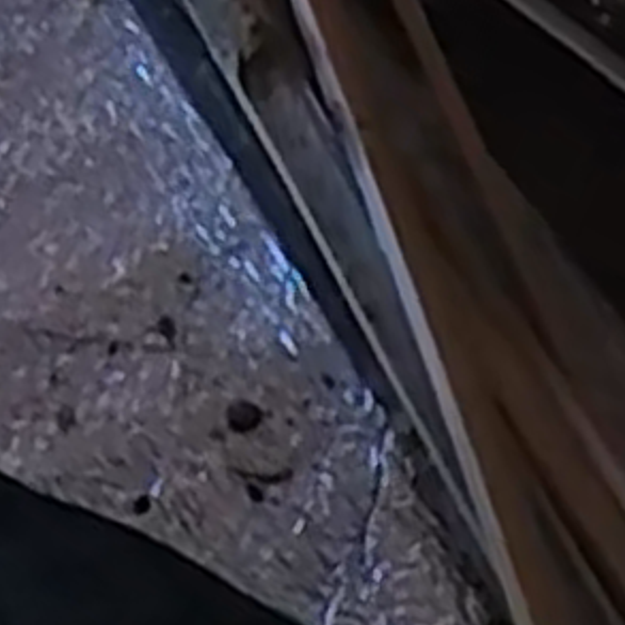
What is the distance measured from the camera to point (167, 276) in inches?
23.49

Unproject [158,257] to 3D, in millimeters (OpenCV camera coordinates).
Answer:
(-59, -22, 600)

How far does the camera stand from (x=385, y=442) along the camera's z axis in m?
0.556

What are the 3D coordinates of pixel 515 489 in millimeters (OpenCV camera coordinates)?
(68, 59, 523)

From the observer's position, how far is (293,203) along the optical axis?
0.592 meters

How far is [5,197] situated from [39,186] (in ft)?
0.046

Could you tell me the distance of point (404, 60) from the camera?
655 mm

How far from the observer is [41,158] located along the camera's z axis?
625mm

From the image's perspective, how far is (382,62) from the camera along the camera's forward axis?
652 millimetres

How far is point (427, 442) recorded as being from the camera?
54.3cm

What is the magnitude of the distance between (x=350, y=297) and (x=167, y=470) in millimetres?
90

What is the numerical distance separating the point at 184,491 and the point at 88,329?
0.075 m

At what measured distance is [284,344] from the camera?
577mm

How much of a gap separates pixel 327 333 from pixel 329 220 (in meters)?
0.042

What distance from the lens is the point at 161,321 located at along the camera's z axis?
587 millimetres

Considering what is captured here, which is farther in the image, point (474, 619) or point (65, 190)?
point (65, 190)

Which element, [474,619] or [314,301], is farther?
[314,301]

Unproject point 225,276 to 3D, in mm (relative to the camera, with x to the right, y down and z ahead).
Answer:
(-33, -14, 594)

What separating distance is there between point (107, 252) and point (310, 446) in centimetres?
11.4

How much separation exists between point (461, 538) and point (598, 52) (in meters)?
0.227

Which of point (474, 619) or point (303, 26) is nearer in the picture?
point (474, 619)
